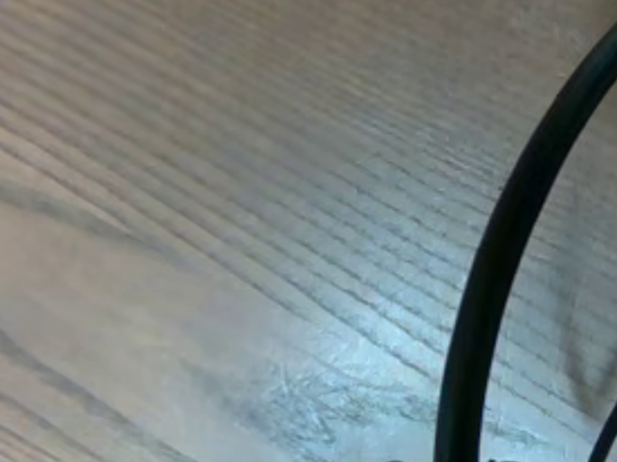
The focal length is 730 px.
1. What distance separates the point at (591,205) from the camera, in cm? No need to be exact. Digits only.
21
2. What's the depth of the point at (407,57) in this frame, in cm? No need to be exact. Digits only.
23
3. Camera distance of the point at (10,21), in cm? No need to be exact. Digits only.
28
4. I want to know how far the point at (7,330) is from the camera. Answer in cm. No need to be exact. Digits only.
30
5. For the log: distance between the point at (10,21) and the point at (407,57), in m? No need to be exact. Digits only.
0.14
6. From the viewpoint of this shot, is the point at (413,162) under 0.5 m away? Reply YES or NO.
YES
